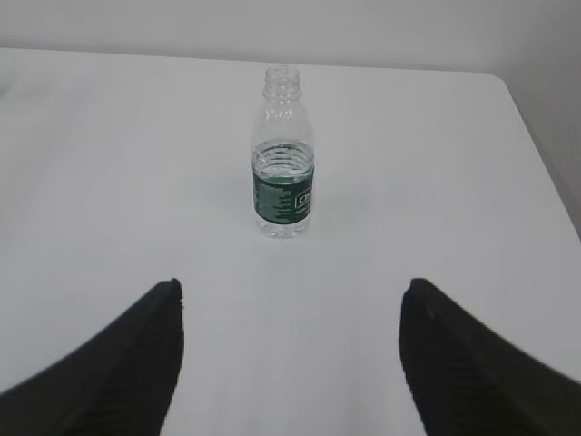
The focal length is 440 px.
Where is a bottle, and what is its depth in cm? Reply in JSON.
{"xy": [283, 153], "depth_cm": 41.7}
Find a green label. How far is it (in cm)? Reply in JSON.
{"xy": [283, 203], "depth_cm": 44.5}
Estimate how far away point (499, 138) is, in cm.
62.0
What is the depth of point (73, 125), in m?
0.614
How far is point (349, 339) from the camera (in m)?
0.399
